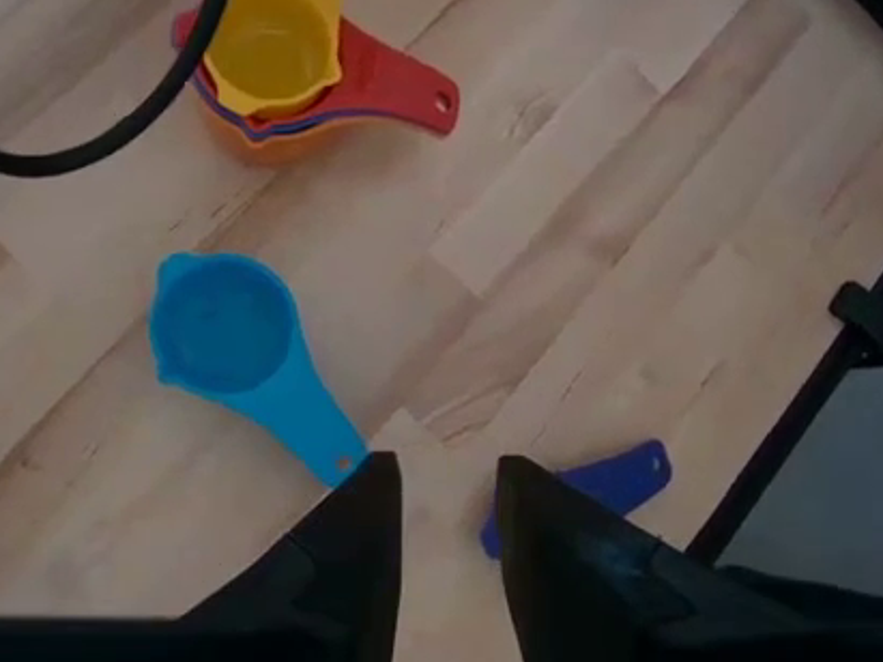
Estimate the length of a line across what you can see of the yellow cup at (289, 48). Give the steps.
True size ≈ 6.2 cm
Opposite edges: (209, 48), (336, 48)
Size in the image = 336 − 209 = 127 px
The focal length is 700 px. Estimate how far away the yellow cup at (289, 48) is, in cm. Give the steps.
Depth = focal length × true size / size in the image = 700 × 6.2 / 127 = 34.2 cm
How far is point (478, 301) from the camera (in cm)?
41.6
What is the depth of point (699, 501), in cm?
43.8
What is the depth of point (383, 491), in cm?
9.0
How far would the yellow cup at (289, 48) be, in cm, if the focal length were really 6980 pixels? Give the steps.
Depth = focal length × true size / size in the image = 6980 × 6.2 / 127 = 340.8 cm
